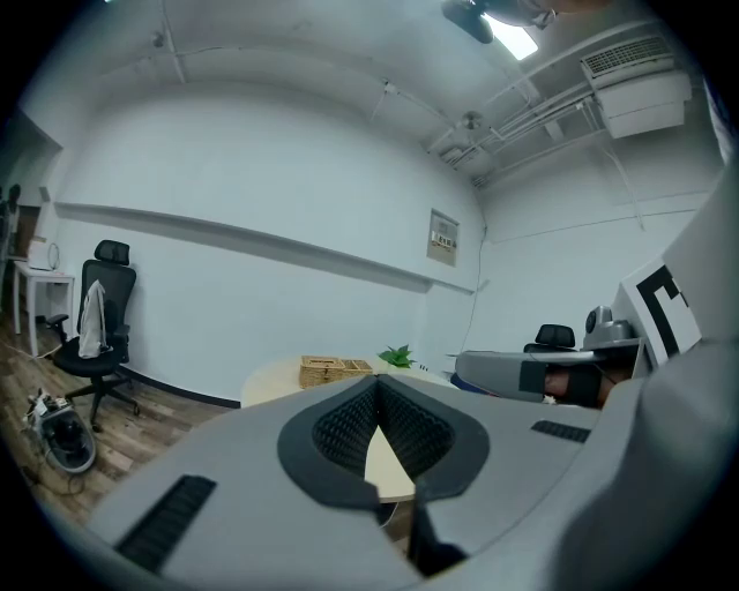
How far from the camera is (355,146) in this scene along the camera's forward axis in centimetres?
134.1

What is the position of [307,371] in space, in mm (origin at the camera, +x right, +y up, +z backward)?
(-238, -299, -608)

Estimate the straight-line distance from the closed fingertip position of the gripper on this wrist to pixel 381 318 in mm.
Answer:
1535

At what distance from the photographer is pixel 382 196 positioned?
1.464 m

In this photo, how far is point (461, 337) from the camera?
1928 millimetres

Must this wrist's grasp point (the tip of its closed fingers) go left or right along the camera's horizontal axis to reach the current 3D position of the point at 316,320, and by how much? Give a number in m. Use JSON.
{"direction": "left", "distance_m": 0.448}

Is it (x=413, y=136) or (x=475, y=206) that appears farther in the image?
(x=475, y=206)

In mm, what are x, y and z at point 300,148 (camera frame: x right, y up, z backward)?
(-582, 1210, -1154)

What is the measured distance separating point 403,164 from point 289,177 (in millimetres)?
1140

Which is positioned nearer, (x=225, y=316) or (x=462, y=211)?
(x=225, y=316)

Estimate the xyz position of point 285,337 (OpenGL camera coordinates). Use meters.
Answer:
(-0.676, -0.361, -1.290)

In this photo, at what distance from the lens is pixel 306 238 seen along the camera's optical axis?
1216 millimetres

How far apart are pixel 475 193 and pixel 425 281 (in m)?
1.544

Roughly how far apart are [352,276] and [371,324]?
0.476 m

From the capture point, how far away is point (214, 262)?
1.059 metres

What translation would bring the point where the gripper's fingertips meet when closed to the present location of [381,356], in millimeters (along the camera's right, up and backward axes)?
(47, -256, -707)

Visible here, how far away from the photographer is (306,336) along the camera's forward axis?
1.358 meters

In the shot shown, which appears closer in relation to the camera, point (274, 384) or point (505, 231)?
point (274, 384)

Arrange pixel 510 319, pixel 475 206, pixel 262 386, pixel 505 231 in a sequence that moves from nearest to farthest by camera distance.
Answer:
pixel 262 386 < pixel 510 319 < pixel 505 231 < pixel 475 206

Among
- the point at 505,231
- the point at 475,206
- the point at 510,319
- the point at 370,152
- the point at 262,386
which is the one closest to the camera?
the point at 262,386

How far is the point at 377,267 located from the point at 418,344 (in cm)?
94.5

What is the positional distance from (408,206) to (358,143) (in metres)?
0.776

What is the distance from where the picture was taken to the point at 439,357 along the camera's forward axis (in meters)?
1.856

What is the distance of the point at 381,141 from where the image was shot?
56.98 inches

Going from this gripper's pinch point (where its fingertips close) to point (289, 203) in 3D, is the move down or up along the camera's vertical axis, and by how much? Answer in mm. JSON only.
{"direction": "up", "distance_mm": 721}

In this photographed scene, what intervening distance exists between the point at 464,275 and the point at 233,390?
257.3 cm

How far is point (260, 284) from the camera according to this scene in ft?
3.971
